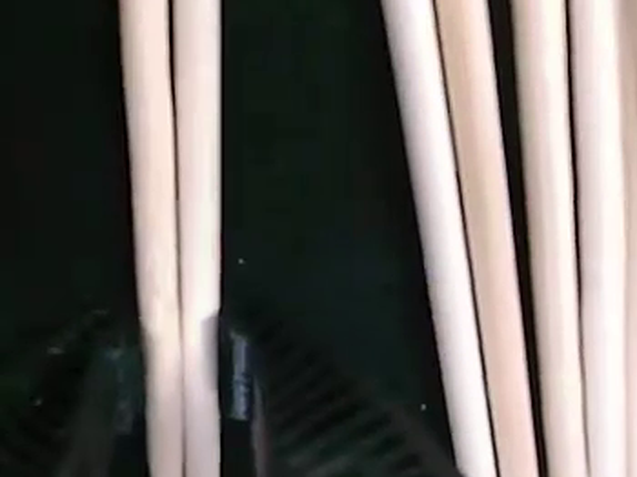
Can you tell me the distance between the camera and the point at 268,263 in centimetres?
12.7

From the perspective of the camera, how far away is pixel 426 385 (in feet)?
0.47

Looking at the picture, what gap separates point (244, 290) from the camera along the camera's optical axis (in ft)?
0.42

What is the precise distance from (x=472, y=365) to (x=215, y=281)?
1.72 inches

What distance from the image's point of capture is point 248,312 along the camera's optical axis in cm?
12.8

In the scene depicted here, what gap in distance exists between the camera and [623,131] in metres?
0.12

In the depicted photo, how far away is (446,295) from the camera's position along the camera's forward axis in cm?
13.1

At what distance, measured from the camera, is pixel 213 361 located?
0.13m

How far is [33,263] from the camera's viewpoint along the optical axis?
0.397 ft

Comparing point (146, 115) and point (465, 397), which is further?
point (465, 397)

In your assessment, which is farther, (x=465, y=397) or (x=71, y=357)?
(x=465, y=397)

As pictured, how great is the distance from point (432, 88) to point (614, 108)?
2.6cm

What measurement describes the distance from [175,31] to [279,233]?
34 mm

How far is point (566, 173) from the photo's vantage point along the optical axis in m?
0.13

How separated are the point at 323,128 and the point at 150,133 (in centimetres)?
2.5

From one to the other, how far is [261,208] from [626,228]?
2.16 inches

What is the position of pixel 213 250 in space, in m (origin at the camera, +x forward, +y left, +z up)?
(0.124, 0.016, -0.002)

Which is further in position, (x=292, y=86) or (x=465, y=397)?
(x=465, y=397)

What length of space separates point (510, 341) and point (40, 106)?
3.16 inches

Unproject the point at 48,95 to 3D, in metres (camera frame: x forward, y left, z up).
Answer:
(0.110, 0.037, 0.020)

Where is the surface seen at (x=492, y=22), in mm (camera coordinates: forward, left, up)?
(116, -23, 29)
